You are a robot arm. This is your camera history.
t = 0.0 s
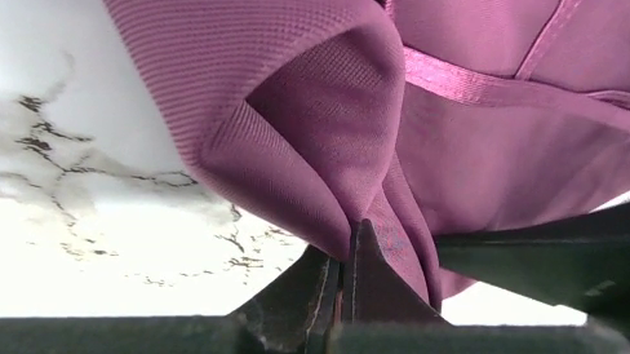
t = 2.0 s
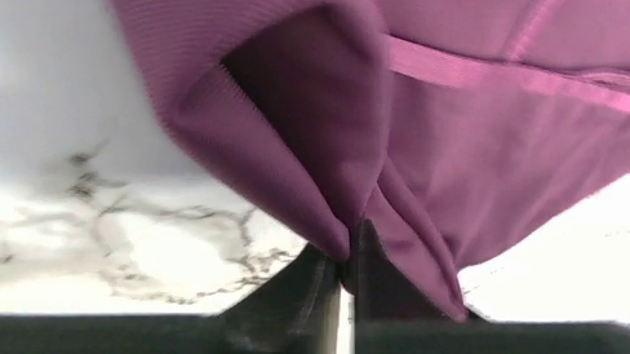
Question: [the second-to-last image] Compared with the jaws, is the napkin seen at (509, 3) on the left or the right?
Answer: right

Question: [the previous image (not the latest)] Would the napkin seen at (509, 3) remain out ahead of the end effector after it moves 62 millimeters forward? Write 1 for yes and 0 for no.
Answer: 0

